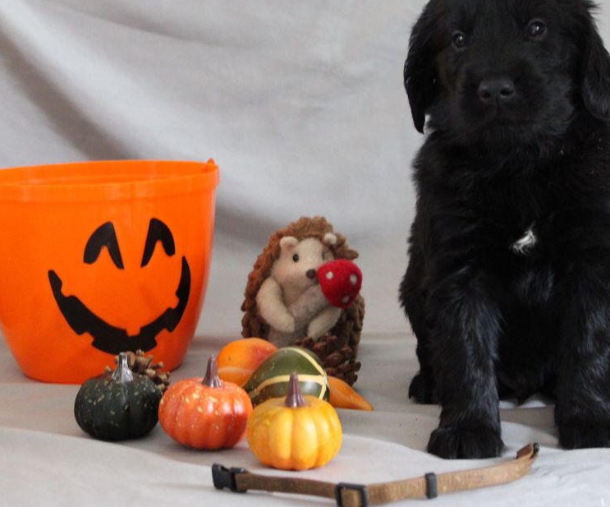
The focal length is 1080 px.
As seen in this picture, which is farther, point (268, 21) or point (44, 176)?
point (268, 21)

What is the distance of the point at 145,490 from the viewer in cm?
168

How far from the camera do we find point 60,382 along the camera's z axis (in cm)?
239

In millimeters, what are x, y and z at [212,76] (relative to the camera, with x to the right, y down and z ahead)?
(-288, -548, 3345)

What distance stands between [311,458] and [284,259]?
2.33 ft

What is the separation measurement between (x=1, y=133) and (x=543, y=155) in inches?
74.3

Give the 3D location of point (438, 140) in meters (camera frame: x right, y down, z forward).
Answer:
(0.25, -0.21, 2.02)

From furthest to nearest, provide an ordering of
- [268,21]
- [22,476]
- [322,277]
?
[268,21], [322,277], [22,476]

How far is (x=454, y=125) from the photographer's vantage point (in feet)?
6.31

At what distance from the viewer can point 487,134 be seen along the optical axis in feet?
6.15

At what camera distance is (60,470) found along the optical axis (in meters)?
1.77

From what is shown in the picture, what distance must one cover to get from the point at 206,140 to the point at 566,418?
173cm

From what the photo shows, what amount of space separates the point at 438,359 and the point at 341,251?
512mm

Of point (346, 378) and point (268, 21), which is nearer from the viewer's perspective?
point (346, 378)

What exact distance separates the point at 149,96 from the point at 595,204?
1.76m

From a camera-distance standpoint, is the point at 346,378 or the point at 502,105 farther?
the point at 346,378

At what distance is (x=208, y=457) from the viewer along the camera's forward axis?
1856mm

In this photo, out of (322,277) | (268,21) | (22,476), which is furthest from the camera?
(268,21)

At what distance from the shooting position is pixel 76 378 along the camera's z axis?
7.83 feet

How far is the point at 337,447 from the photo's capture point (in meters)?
1.78

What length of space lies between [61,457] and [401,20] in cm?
193

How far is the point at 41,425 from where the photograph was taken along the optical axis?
2.04m

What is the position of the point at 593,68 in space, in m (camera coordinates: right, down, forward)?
(0.51, -0.32, 1.90)
